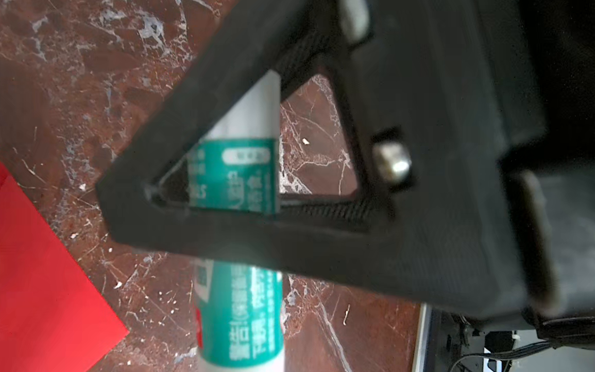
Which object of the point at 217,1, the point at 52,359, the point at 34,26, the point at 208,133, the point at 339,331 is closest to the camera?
the point at 208,133

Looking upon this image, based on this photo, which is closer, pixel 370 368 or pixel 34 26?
pixel 34 26

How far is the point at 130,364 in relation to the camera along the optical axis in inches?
7.20

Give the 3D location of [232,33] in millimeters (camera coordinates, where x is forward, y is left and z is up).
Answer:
(63, 12, 25)

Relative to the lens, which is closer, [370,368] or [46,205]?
[46,205]

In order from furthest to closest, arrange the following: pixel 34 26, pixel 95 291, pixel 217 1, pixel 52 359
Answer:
pixel 217 1 → pixel 34 26 → pixel 95 291 → pixel 52 359

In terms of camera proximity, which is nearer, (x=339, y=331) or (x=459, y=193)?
(x=459, y=193)

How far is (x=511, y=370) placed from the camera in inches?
16.09

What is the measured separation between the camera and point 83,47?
23.4 cm

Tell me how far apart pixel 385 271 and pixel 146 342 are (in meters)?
0.19

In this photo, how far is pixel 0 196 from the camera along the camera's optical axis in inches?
6.63

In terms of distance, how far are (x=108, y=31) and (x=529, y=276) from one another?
0.947 ft

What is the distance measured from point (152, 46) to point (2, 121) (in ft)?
0.40

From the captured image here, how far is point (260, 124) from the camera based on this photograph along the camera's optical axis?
7.8cm

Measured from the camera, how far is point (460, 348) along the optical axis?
1.147 feet

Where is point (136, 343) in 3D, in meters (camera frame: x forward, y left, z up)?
(0.189, 0.097, -0.088)

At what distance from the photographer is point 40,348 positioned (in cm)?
15.7

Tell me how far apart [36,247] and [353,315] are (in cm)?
24.3

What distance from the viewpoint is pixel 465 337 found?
0.36 metres

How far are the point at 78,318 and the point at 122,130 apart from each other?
0.12 m

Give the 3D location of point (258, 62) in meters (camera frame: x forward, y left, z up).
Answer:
(0.065, 0.008, 0.021)

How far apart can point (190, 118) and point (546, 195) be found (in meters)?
0.06

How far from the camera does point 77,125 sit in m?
0.21
